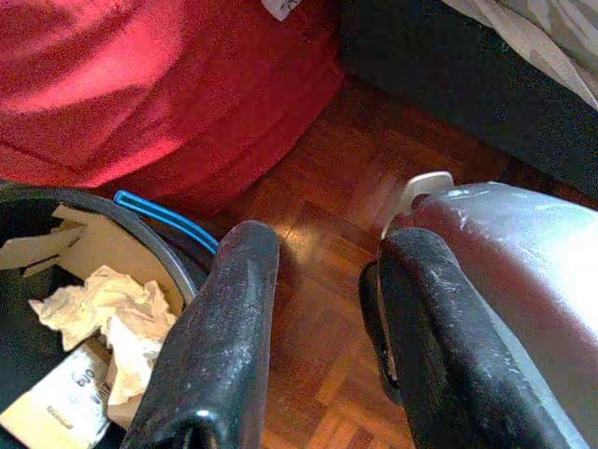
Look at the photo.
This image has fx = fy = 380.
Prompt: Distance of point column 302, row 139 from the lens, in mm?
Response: About 555 mm.

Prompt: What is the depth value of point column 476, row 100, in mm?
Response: About 409 mm.

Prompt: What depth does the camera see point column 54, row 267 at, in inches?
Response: About 16.7 in.

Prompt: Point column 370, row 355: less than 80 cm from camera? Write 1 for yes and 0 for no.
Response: 1

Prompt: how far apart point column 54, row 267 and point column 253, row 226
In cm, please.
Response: About 42.4 cm.

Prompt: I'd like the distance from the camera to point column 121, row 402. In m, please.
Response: About 0.367 m.

